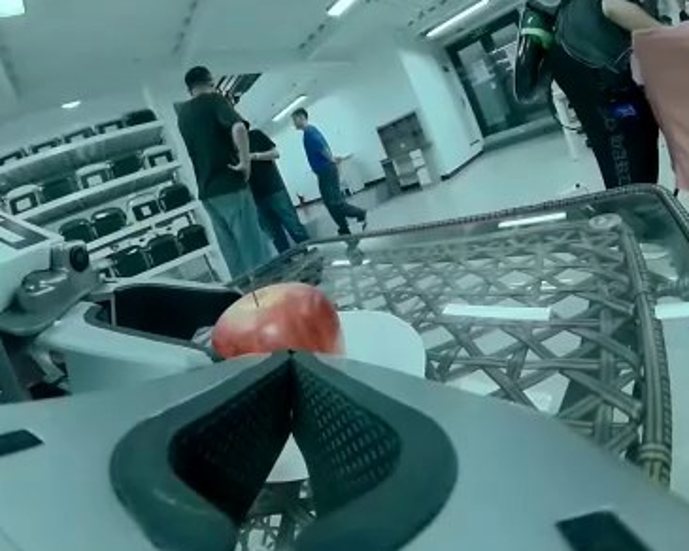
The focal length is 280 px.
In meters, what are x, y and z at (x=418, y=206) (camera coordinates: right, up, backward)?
(0.977, 0.867, -3.637)

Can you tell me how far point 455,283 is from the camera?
27.4cm

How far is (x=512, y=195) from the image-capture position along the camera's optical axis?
2.527m

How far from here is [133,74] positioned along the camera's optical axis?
201.2cm

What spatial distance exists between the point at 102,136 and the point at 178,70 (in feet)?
4.504

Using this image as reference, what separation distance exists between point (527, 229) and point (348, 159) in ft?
16.851

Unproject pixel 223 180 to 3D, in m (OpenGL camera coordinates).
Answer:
(-0.719, 0.557, -1.524)

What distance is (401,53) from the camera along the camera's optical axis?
3785mm

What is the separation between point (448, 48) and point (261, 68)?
168.52 inches

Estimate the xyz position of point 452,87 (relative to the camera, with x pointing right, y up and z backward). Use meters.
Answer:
(2.338, 3.644, -4.885)

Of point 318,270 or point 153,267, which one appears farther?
point 153,267

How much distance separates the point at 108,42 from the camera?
1.529 meters

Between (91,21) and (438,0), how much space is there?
16.523 ft

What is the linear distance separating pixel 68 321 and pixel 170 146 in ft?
9.376

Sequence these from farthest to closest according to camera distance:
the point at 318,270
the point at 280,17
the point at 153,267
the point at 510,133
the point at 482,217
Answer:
the point at 510,133 > the point at 280,17 > the point at 153,267 > the point at 318,270 > the point at 482,217

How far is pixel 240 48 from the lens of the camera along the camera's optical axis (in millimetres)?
2774

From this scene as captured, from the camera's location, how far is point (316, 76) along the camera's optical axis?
426.2 centimetres

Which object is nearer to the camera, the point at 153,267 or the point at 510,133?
the point at 153,267

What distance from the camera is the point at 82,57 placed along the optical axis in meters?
1.488

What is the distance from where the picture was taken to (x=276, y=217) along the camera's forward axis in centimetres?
252.8

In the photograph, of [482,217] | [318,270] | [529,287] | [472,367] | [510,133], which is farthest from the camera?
[510,133]

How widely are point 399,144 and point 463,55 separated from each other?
2775mm

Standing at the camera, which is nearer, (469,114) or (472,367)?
(472,367)
